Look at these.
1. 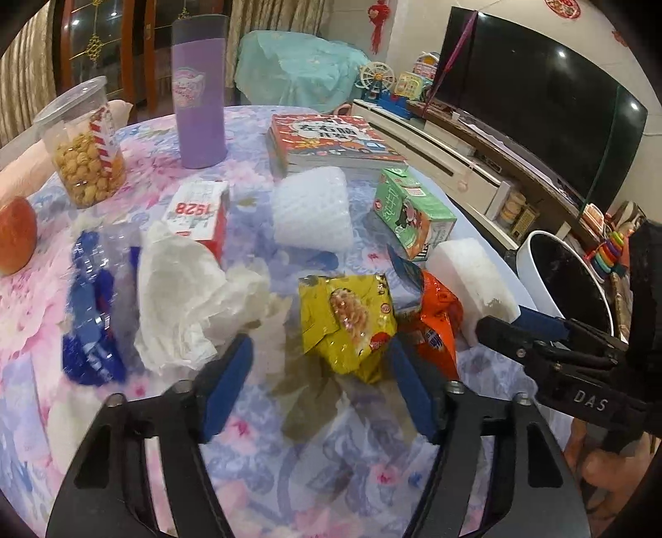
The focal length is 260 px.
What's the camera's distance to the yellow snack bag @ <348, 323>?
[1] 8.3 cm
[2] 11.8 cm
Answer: 2
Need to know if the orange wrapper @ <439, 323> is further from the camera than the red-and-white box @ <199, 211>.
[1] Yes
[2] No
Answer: 2
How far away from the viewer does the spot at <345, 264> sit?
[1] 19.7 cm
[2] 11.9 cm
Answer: 1
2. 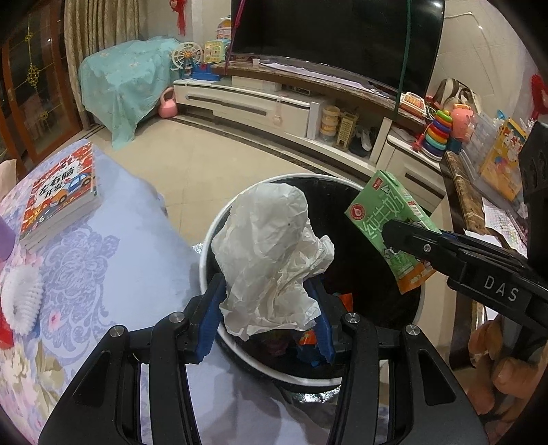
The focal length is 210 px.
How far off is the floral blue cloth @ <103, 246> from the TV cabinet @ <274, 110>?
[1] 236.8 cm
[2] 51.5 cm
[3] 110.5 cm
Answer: 3
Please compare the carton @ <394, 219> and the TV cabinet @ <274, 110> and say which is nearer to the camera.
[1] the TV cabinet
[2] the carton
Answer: 2
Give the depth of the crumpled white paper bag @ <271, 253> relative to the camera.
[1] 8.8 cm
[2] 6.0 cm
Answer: 1
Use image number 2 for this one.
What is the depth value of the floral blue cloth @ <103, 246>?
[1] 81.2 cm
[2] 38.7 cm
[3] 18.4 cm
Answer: 3
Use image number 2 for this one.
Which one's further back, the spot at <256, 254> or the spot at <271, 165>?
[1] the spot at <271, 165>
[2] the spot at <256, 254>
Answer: 1
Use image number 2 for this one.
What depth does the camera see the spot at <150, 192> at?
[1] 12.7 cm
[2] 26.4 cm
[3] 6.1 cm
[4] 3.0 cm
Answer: 2
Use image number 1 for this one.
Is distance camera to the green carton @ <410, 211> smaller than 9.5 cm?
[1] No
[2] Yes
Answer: 1
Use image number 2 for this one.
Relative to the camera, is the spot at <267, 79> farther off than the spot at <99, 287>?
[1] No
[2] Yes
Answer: 2
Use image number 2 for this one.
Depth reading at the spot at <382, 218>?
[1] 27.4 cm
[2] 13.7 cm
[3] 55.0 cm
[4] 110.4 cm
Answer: 2
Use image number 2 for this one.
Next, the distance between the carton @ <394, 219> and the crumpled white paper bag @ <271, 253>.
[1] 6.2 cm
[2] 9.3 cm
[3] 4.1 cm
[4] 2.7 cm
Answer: 2
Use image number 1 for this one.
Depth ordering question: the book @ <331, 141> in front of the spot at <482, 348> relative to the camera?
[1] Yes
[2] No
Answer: 2
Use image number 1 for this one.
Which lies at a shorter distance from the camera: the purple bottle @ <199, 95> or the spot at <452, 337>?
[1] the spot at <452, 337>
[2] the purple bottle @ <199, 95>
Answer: 1
